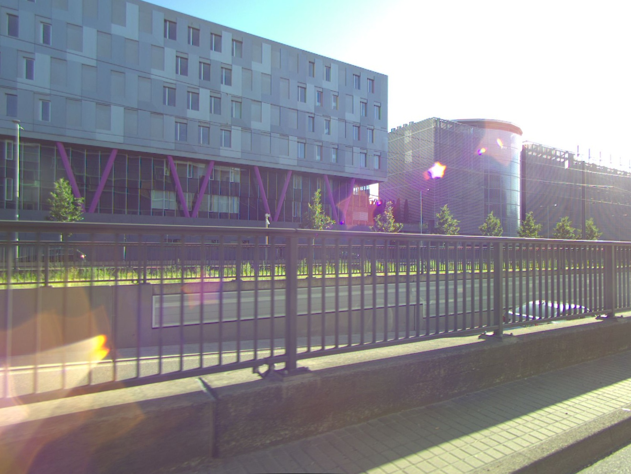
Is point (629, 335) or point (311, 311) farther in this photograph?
point (311, 311)

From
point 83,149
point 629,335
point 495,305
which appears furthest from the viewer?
point 83,149

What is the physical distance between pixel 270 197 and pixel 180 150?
13382 mm

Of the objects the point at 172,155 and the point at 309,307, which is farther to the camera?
the point at 172,155

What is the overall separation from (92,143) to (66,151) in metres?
2.60

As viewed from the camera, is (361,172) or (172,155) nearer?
(172,155)

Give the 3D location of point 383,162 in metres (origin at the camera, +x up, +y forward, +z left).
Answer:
(11.28, 61.38, -10.64)

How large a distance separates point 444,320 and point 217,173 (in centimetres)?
3934

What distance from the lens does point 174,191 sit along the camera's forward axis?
45710 mm

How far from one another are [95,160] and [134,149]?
4155 millimetres

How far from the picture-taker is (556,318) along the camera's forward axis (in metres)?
5.09

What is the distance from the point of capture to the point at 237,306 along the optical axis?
34.9 ft

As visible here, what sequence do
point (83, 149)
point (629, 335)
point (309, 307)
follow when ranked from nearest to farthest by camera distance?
point (629, 335) < point (309, 307) < point (83, 149)

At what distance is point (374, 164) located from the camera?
62777 millimetres

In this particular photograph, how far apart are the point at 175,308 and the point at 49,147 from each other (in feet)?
127

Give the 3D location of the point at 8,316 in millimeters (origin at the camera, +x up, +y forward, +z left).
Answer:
(-1615, 7981, 6504)

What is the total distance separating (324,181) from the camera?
55.9 metres

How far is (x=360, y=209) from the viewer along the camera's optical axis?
61.9m

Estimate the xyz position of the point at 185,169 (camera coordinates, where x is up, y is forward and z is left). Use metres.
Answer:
(7.82, 46.22, 15.64)

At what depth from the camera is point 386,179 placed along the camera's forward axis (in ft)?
250

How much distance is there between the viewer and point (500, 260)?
410cm

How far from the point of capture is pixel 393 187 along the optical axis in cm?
7472

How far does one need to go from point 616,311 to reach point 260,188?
46787 millimetres
